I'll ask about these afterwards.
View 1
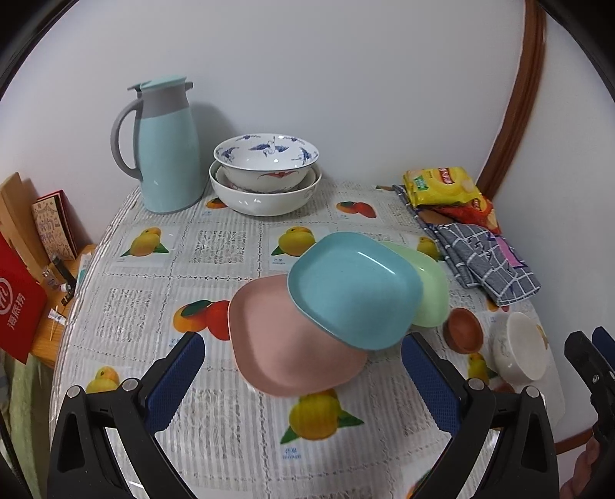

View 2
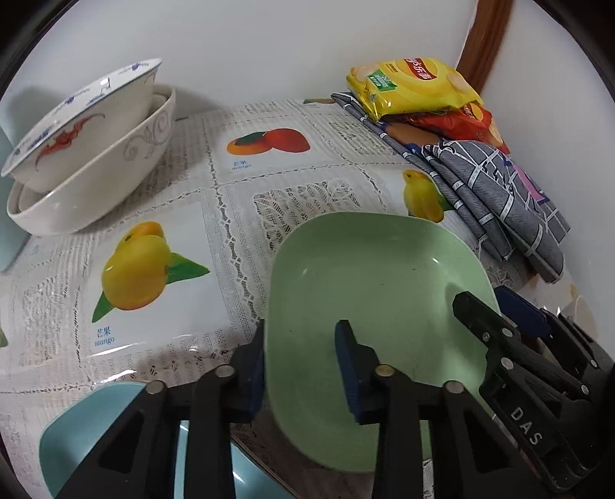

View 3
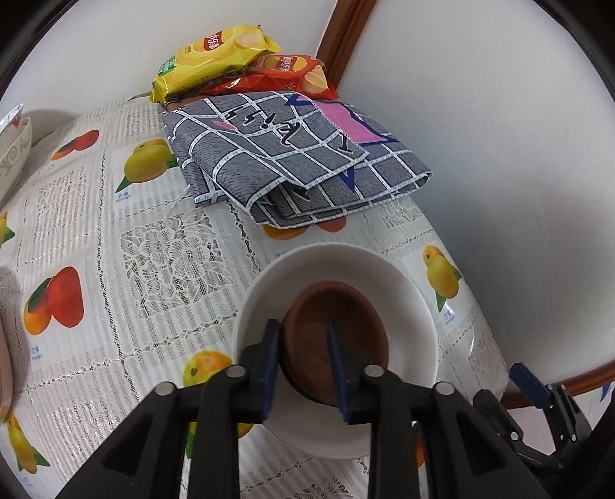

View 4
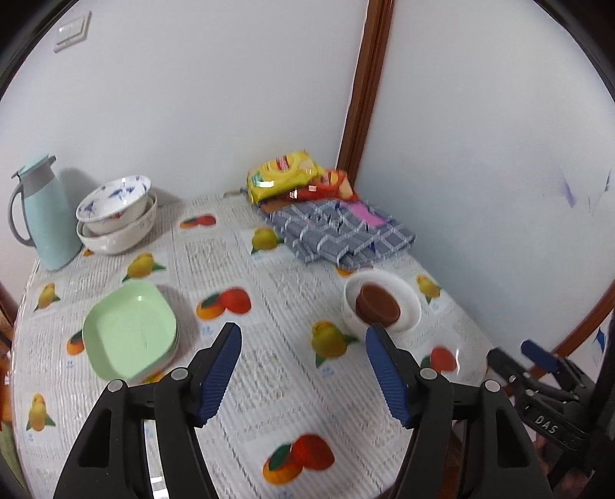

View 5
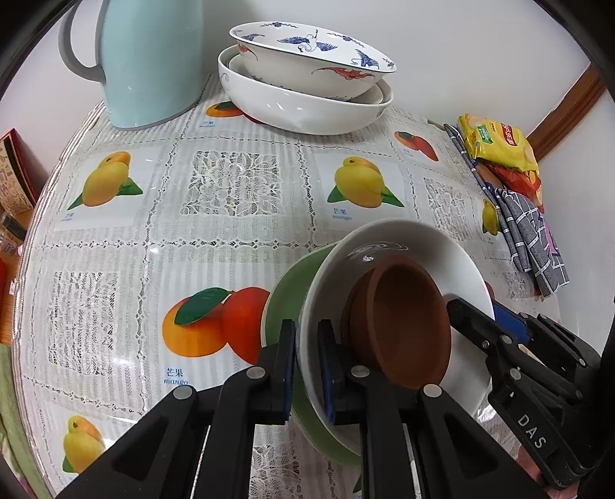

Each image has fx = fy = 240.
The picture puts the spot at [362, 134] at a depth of 254 millimeters.
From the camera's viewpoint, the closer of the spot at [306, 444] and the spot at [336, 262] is the spot at [336, 262].
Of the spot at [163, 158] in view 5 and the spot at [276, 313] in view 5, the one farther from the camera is the spot at [163, 158] in view 5.
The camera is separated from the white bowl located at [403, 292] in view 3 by 146 millimeters.
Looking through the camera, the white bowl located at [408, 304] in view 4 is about 339 millimeters away.
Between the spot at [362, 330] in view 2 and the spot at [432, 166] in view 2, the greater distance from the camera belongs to the spot at [432, 166] in view 2.
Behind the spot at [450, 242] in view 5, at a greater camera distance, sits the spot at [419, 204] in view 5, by 112 millimeters.
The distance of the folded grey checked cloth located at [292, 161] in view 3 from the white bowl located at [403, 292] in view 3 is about 144 millimeters.
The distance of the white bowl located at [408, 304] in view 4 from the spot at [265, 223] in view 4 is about 332 millimeters.
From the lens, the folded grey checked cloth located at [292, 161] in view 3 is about 197 millimeters away.
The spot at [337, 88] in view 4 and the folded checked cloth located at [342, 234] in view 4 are 475 millimeters apart.
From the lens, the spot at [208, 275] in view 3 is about 166 millimeters away.
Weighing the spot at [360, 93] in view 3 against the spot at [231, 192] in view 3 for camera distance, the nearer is the spot at [231, 192] in view 3.
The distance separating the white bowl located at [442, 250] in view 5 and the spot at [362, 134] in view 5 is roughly 203 millimeters.
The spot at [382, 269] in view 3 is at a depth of 147 millimeters.
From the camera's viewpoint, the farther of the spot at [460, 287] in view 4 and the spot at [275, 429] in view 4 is the spot at [460, 287] in view 4.
